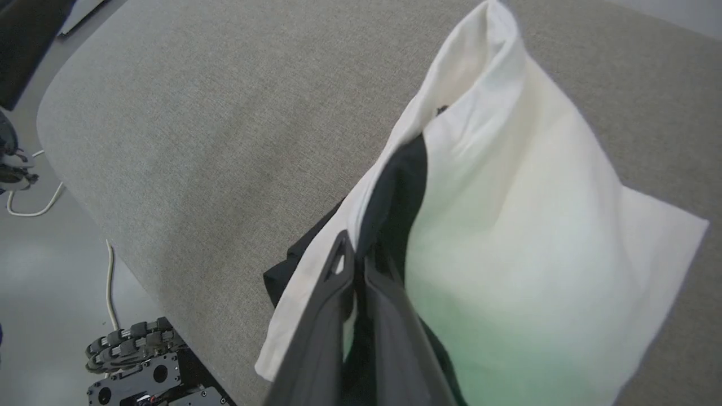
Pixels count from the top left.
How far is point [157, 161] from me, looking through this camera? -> 9.7 inches
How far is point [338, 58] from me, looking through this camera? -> 9.5 inches
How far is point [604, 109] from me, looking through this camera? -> 7.7 inches
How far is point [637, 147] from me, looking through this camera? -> 7.2 inches
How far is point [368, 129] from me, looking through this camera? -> 8.4 inches
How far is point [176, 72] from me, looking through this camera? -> 11.0 inches
